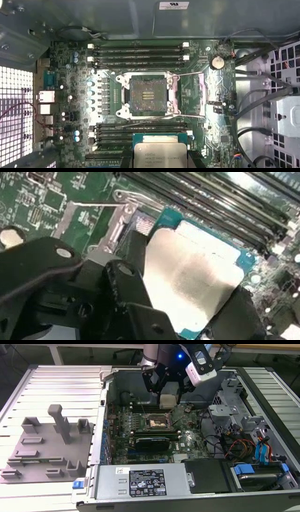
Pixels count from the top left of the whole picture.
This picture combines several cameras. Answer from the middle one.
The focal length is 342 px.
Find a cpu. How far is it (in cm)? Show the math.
Pixel: (195, 279)
Endpoints: (146, 245), (226, 301)
Apparent size = √((226 - 146)² + (301 - 245)²) = 98 px
Actual size ≈ 4.3 cm
Distance = focal length · actual size / apparent size = 342 · 4.3 / 98 = 15.0 cm
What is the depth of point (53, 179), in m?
0.271
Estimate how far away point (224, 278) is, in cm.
14.4
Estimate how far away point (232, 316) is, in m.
0.143
